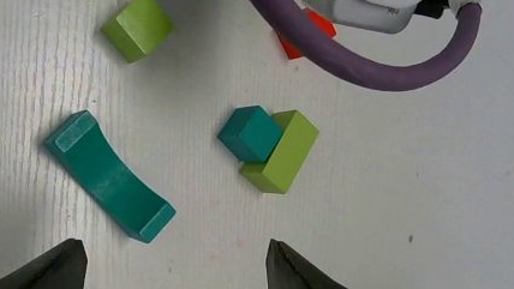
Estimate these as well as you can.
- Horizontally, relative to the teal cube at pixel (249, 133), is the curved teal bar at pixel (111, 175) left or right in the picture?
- Left
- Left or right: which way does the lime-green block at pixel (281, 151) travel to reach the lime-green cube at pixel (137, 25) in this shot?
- Left
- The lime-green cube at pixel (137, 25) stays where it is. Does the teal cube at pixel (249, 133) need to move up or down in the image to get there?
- Up
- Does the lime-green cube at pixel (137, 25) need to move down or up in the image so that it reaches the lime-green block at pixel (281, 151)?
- Down
